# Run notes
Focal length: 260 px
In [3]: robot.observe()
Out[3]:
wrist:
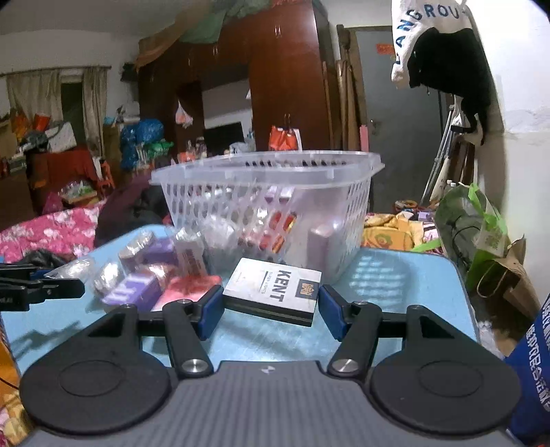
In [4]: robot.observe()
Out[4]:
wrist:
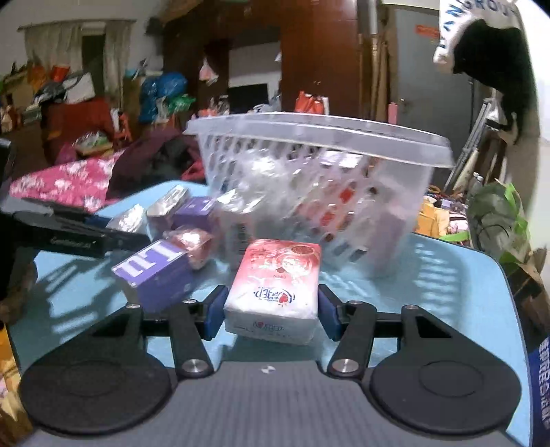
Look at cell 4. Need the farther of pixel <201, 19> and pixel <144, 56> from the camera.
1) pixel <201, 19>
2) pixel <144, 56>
2
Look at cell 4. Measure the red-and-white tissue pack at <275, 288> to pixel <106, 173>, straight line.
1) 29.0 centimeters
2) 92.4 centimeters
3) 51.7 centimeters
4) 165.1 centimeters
4
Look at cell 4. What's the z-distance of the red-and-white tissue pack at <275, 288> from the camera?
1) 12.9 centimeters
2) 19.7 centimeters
1
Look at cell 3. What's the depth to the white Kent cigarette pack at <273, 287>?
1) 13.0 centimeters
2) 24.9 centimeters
1
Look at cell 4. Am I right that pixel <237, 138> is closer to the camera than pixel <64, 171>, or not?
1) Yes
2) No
1
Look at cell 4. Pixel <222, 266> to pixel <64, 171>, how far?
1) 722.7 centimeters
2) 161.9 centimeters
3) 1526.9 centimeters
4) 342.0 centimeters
2
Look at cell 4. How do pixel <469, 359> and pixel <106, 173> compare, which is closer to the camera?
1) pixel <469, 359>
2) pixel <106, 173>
1
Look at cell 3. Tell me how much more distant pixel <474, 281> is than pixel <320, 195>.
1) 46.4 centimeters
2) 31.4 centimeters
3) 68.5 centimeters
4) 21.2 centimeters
2
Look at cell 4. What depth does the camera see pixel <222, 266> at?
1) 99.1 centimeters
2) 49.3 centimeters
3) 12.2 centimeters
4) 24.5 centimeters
4
